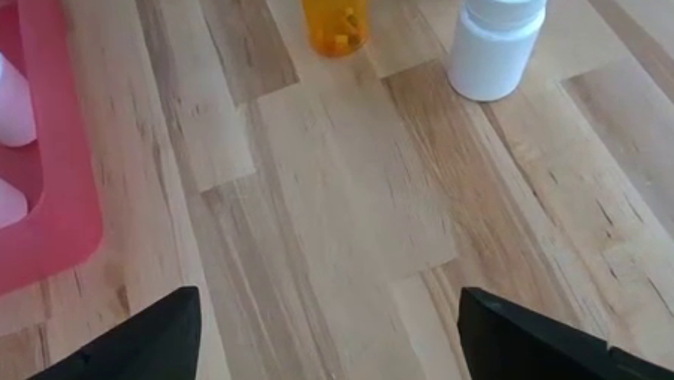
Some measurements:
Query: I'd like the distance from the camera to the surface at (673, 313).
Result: 22.8 centimetres
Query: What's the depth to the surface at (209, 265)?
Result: 25.4 centimetres
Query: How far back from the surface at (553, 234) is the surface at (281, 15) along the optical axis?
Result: 8.1 centimetres
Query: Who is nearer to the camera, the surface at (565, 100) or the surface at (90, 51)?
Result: The surface at (565, 100)
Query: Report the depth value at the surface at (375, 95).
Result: 29.5 centimetres
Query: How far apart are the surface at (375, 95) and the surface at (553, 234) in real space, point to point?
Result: 12.4 centimetres
